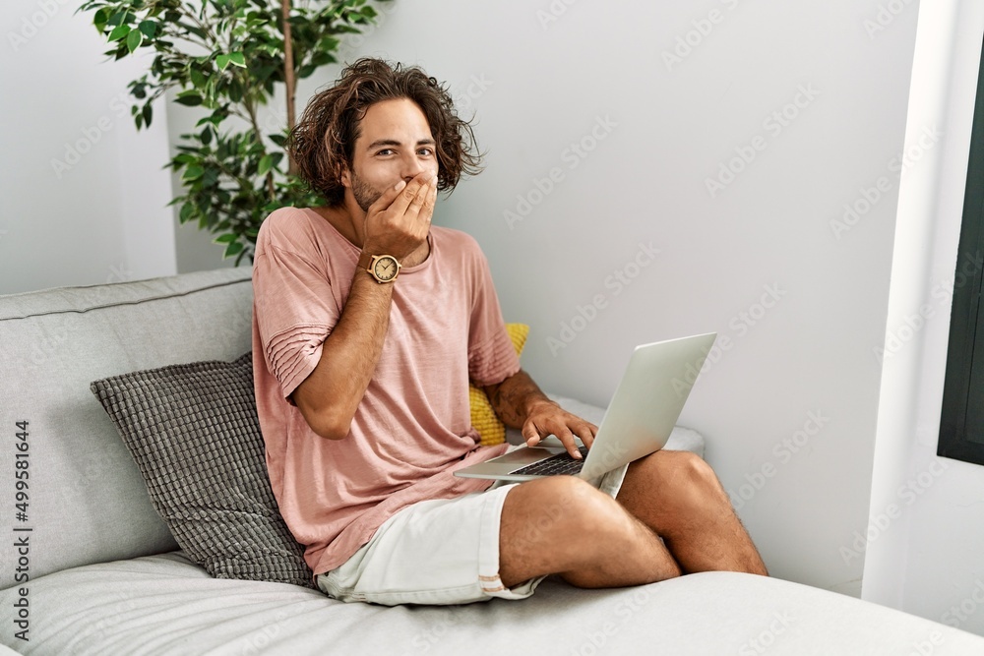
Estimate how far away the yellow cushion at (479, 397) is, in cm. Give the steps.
Endpoints: (507, 323), (481, 444)
Actual size ≈ 26.6 cm
Size in the image = √((507 - 481)² + (444 - 323)²) = 124 px
Focal length ≈ 820 px
Distance = focal length × actual size / size in the image = 820 × 26.6 / 124 = 175.9 cm
